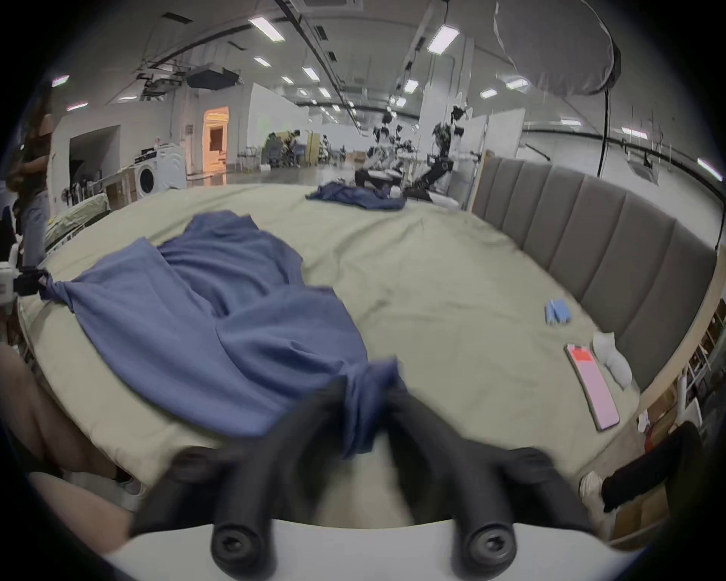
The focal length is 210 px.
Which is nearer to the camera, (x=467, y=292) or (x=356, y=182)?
(x=467, y=292)

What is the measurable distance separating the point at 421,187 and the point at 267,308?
2.728 metres

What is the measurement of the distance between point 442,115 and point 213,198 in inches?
248.32

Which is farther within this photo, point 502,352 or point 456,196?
point 456,196

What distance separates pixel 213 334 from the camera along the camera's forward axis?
0.147 metres

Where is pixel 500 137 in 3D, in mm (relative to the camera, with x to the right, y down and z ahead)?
(1824, -2052, 1993)

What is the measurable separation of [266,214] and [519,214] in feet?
2.856

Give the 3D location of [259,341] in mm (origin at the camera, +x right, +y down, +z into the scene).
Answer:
(-75, 37, 143)

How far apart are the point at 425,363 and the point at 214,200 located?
865mm

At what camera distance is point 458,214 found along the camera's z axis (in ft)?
2.926

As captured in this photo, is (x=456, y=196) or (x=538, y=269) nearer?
(x=538, y=269)

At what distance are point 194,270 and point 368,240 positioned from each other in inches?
13.17

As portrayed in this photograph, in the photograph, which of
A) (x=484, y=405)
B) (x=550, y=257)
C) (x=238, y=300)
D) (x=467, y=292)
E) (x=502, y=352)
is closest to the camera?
(x=484, y=405)

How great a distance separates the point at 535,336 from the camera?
0.263 meters

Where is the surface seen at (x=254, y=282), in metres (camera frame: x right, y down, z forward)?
(-0.135, -0.010, 0.245)

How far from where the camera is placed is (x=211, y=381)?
115 mm

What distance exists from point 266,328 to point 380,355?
4.44 inches

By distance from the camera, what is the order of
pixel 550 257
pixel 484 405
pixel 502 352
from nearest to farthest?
pixel 484 405 → pixel 502 352 → pixel 550 257

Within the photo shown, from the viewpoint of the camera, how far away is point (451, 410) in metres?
0.164

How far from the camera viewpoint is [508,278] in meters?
0.414

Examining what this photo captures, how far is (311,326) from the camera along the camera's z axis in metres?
0.178

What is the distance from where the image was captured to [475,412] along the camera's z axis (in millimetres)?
163

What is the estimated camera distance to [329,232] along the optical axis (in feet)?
1.506
